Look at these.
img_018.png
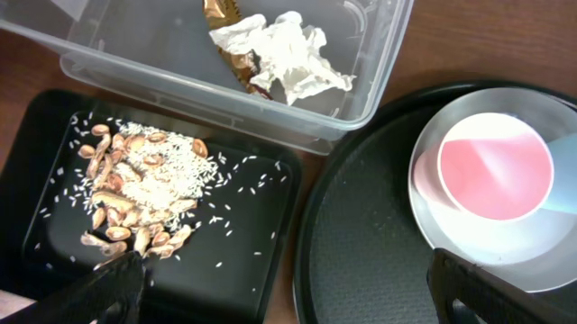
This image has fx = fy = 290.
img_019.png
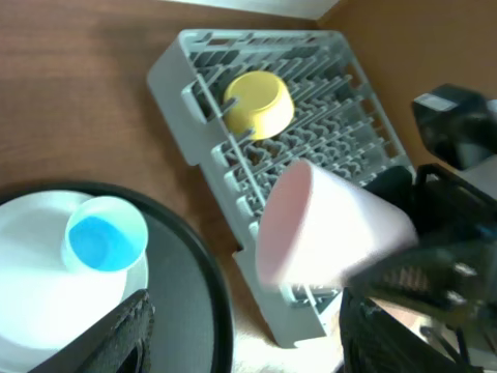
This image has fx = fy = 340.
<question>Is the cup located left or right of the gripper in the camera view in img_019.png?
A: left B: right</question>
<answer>A</answer>
